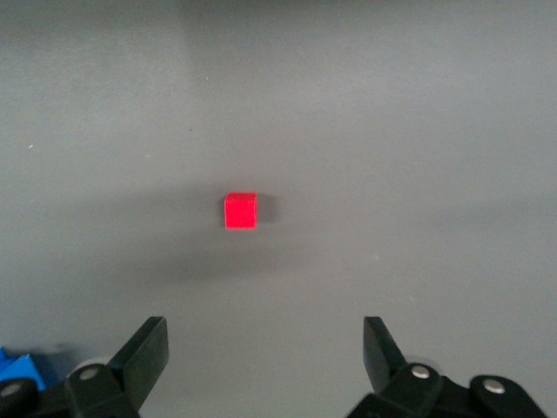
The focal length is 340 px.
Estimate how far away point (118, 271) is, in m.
0.453
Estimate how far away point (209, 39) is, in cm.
36.6
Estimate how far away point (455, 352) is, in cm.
50.6
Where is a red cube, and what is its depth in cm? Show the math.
Pixel: (240, 205)
Opposite edges: (241, 192), (241, 229)
Apparent span = 229 − 192 = 37 px
Real span ≈ 4.4 cm
Depth = focal length × real span / apparent span = 340 × 4.4 / 37 = 40.4 cm
